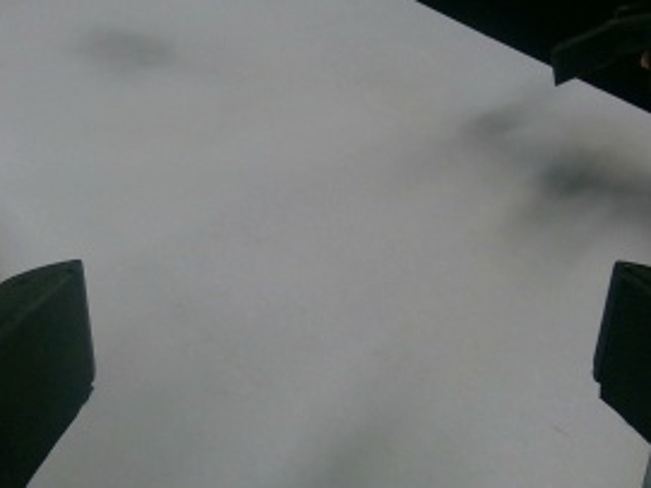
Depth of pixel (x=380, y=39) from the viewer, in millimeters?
462 mm
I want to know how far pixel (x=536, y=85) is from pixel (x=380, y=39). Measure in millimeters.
152 mm
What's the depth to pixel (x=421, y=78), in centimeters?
42.5 cm
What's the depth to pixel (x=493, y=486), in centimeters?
18.1 cm
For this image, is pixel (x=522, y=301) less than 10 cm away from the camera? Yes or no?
no
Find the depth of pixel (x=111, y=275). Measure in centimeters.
19.6 cm
